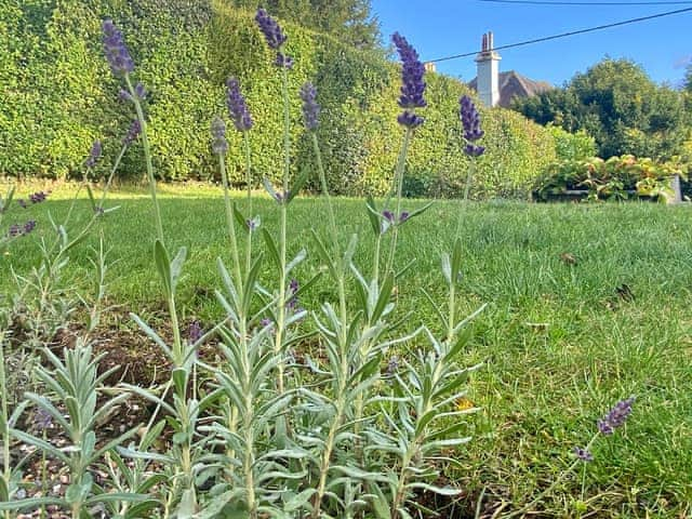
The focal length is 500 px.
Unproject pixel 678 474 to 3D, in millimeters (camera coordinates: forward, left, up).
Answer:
(1036, -689, -445)

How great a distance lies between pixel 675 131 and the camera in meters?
21.9

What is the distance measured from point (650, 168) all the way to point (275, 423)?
31.0ft

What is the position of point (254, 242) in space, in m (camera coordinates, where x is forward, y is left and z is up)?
(3.32, 0.61, 0.11)

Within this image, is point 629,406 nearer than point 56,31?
Yes

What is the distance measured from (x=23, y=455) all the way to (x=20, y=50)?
9.28 metres

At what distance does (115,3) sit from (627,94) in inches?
832

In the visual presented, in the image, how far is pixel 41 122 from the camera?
8516mm

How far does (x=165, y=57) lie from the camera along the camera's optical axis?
9.48 meters

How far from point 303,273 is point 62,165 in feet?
26.4

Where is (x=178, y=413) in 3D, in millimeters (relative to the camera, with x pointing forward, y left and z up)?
(736, 246, -227)

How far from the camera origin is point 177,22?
9.60m

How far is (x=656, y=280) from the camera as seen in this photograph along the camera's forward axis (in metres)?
2.31

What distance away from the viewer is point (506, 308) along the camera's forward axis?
2000 mm

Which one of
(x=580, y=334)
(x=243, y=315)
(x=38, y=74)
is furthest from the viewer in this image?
(x=38, y=74)

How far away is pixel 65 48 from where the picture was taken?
8586 millimetres

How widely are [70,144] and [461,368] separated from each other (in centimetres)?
919

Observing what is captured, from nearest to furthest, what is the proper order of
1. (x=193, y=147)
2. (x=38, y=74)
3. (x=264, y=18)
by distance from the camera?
1. (x=264, y=18)
2. (x=38, y=74)
3. (x=193, y=147)

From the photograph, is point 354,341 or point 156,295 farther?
point 156,295

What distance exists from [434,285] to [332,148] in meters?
9.61

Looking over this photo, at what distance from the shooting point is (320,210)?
18.7 feet

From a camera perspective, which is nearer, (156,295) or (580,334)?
(580,334)

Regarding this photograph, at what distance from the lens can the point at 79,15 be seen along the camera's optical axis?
8.71 metres
